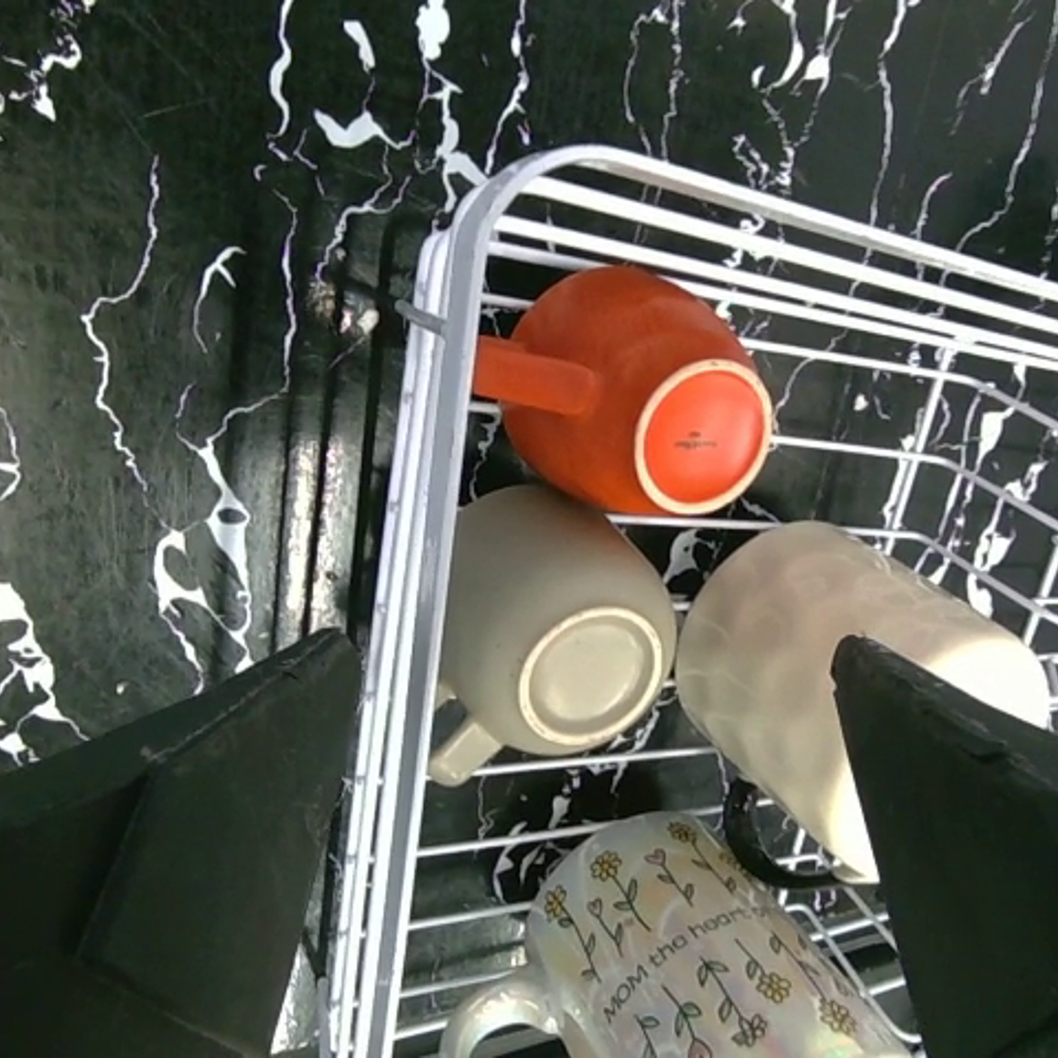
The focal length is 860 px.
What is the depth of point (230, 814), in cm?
9.6
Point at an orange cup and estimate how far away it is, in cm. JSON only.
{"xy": [635, 397], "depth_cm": 19.3}
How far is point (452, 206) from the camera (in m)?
0.237
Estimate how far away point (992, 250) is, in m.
0.338
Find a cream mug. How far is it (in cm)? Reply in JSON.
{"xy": [660, 953], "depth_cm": 26.1}
